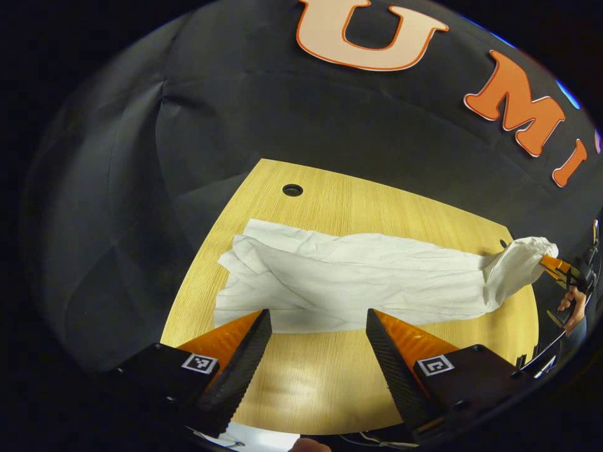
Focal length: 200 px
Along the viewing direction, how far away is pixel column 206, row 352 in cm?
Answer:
7.8 centimetres
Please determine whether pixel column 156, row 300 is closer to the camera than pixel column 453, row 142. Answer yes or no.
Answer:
No
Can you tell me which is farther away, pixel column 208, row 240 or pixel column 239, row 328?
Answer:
Pixel column 208, row 240
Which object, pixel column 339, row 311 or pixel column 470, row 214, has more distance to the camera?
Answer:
Pixel column 470, row 214
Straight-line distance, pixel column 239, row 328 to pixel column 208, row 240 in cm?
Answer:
35.0 centimetres
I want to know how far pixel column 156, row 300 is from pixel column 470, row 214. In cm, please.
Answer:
136.4 centimetres
